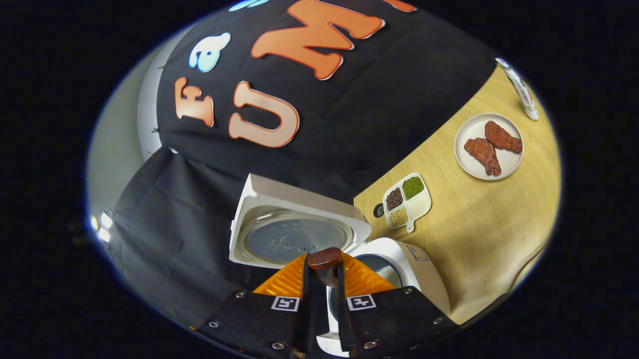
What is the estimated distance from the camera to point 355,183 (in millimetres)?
798

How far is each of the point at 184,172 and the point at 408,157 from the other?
110.6cm

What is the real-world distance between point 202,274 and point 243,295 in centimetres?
65.2

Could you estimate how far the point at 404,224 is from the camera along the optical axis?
39.9cm

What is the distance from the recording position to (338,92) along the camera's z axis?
17.26 inches

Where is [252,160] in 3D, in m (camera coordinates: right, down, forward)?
(-0.342, -0.128, 0.742)

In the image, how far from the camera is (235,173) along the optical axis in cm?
82.9

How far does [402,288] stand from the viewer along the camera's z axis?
0.211ft

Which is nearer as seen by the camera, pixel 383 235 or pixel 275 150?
pixel 383 235

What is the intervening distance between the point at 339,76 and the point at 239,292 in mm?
567

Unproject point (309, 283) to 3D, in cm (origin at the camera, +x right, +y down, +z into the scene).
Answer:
(-0.8, 7.8, 8.9)

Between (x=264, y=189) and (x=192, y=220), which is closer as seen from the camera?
(x=264, y=189)

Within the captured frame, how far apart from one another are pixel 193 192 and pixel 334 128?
757 mm

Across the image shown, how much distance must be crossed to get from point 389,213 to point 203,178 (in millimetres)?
898

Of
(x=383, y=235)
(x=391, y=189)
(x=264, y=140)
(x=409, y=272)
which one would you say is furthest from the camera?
(x=264, y=140)

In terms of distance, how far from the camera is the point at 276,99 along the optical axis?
47.6 centimetres

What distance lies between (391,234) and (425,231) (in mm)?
123

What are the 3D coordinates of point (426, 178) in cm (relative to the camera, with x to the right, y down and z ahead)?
(31.9, -1.8, 40.7)

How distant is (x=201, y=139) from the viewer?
64.0 centimetres

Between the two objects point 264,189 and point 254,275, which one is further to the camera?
point 254,275

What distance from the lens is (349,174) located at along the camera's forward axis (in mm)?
750

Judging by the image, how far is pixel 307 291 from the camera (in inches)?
3.08

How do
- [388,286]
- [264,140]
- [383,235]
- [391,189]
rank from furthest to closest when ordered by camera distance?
[264,140]
[391,189]
[383,235]
[388,286]
